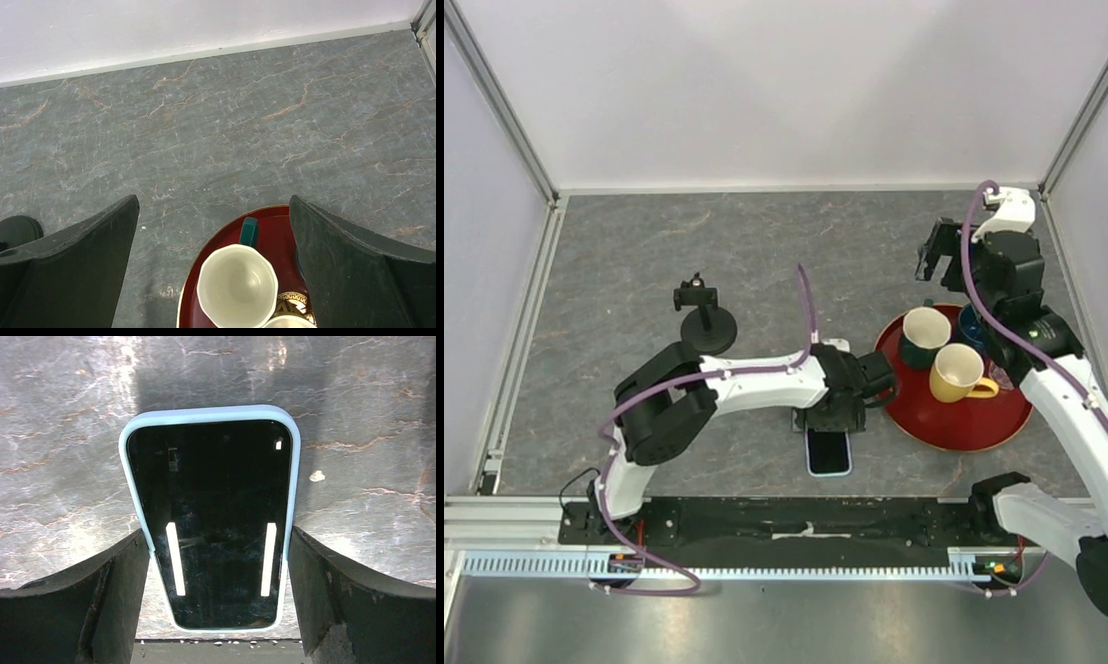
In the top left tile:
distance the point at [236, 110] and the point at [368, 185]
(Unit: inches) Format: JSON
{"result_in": 9.9}

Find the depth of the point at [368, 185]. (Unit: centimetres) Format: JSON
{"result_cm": 40.0}

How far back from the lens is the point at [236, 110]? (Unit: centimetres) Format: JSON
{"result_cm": 49.3}

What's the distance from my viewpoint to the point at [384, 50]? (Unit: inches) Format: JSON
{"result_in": 19.3}

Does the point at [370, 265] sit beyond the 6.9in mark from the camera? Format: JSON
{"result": false}

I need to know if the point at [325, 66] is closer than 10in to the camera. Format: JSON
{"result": false}

